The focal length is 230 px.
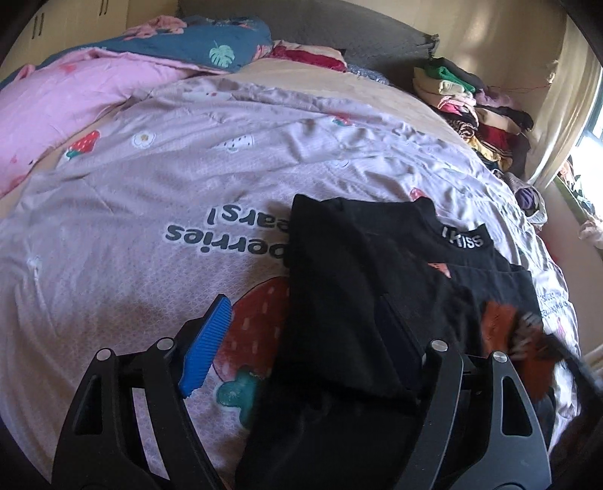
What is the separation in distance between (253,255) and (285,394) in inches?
4.46

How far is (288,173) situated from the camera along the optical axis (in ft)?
0.874

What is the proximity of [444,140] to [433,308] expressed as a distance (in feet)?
2.621

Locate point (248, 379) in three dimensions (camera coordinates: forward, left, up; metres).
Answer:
(0.131, 0.034, -0.092)

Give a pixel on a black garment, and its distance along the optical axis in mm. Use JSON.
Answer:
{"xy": [358, 286], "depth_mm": 165}

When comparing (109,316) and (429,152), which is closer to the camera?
(109,316)

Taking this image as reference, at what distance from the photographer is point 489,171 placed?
53.1cm

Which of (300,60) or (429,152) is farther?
(300,60)

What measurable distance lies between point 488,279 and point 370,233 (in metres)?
0.193

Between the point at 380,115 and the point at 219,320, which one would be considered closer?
the point at 219,320

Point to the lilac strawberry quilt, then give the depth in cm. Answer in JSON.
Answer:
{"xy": [169, 181], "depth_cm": 21.4}

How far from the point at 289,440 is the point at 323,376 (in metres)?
0.046

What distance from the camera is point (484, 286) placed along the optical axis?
0.721 ft

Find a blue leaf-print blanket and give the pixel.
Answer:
[196, 45]

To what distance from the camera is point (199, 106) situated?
343mm

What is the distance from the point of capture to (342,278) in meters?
0.168

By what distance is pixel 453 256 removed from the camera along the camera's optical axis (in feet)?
0.769

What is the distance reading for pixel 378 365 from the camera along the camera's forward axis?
0.131m

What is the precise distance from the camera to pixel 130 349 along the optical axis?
0.386 ft

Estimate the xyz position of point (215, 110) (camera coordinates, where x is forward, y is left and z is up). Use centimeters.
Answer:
(34.8, 15.4, 23.3)

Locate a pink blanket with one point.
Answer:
(68, 101)
